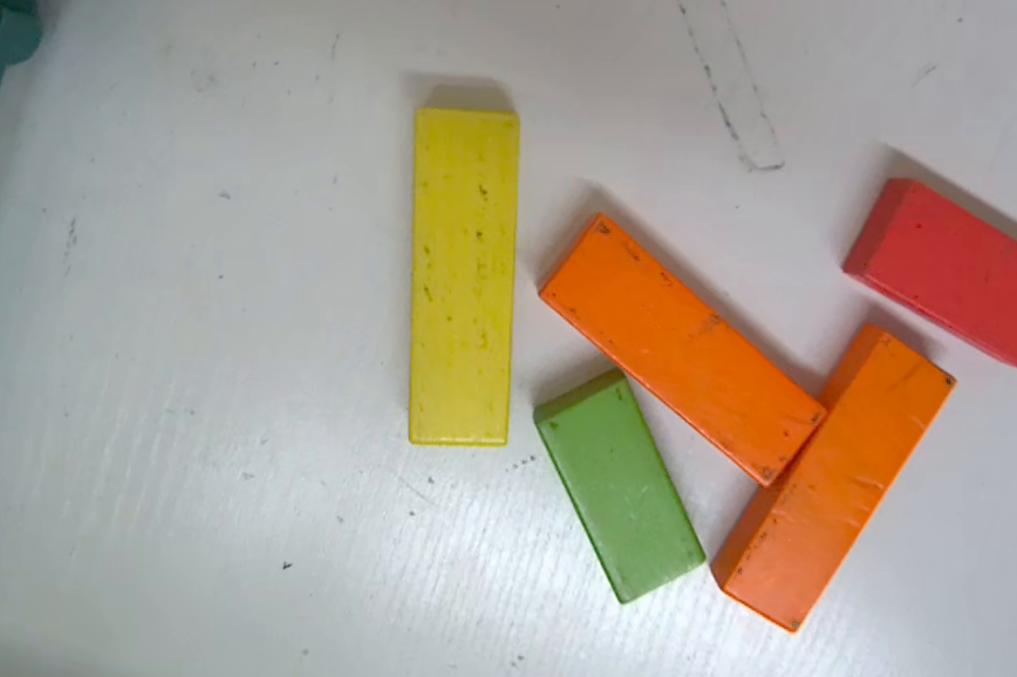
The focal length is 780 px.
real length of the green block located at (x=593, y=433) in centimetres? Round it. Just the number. 6
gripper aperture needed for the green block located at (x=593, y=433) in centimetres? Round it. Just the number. 3
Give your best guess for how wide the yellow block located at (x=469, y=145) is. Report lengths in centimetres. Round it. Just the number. 3
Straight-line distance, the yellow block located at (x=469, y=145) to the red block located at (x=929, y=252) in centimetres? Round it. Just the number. 13
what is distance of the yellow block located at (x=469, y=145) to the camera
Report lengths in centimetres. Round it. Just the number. 21
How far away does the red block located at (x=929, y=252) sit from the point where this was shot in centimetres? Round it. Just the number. 23
